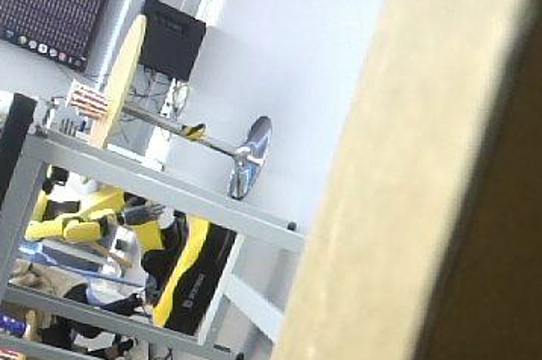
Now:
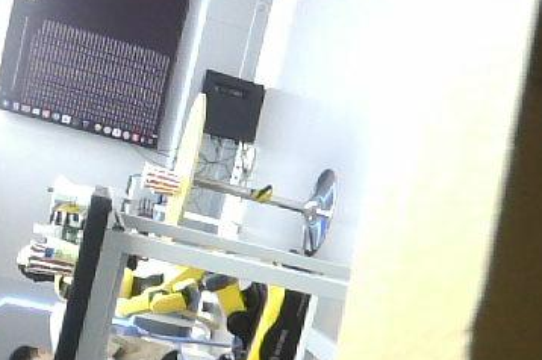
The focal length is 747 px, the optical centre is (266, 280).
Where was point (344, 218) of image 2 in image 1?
[274, 169]
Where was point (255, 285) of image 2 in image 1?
[176, 223]
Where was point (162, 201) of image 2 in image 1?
[85, 128]
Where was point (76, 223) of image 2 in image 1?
out of view
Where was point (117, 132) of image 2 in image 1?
[43, 48]
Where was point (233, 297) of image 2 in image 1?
[152, 234]
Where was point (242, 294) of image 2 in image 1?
[161, 232]
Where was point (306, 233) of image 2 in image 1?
[234, 179]
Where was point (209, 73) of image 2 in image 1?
[149, 0]
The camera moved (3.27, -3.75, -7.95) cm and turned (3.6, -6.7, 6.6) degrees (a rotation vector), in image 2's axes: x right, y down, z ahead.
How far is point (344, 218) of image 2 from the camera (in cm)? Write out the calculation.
Match in image 1: (274, 169)
Lens distortion: small
With the camera's turn undone = (274, 169) rotated by (-3.6, 6.7, -6.6) degrees = (351, 211)
Shift in x = 351 − 344 = 7 px, too small to triangulate
Depth ≈ 338.4 cm
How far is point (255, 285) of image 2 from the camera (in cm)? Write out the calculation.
Match in image 1: (176, 223)
Lens distortion: small
With the camera's turn undone = (176, 223) rotated by (-3.6, 6.7, -6.6) degrees = (261, 276)
Shift in y = 276 − 285 = -9 px, too small to triangulate
Depth ≈ 366.2 cm
